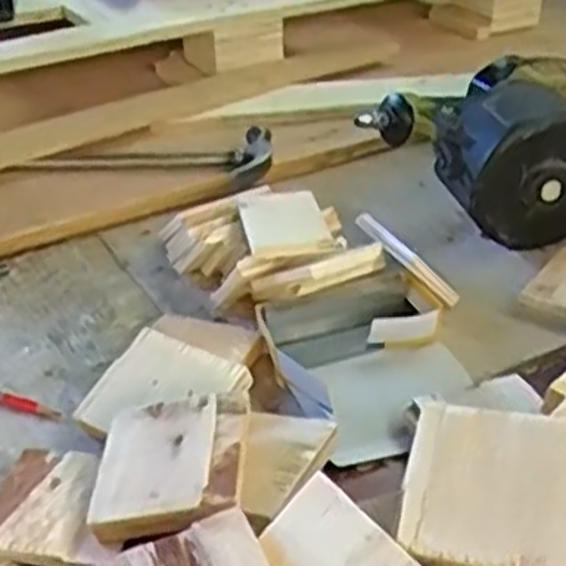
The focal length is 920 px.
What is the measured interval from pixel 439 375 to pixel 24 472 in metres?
0.288

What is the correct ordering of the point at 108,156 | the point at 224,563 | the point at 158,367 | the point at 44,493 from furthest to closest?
the point at 108,156
the point at 158,367
the point at 44,493
the point at 224,563

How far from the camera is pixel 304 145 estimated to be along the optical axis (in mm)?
944

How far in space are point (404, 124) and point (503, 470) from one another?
1.429 ft

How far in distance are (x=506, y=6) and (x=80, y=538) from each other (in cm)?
95.5

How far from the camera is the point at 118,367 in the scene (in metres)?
0.620

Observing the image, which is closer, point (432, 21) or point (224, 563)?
point (224, 563)

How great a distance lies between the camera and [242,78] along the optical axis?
1034mm

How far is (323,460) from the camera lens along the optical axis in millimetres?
554

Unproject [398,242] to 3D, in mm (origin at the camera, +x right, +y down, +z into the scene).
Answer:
(89, -31, 708)

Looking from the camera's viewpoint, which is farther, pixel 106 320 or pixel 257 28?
pixel 257 28

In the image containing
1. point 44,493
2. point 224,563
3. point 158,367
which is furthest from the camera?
point 158,367

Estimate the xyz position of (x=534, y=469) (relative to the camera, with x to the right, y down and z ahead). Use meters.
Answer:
(0.123, 0.092, 0.452)

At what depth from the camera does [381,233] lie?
2.354 ft

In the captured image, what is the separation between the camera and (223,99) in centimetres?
99.1

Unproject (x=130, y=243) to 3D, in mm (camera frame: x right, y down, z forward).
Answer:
(-138, -35, 826)

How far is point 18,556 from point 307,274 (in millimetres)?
286

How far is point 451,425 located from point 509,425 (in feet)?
0.097

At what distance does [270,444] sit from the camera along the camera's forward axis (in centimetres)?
55.0

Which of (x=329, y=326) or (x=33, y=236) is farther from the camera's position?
(x=33, y=236)

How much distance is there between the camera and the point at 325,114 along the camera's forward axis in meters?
0.995

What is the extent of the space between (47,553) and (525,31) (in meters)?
1.002

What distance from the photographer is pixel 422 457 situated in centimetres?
47.9
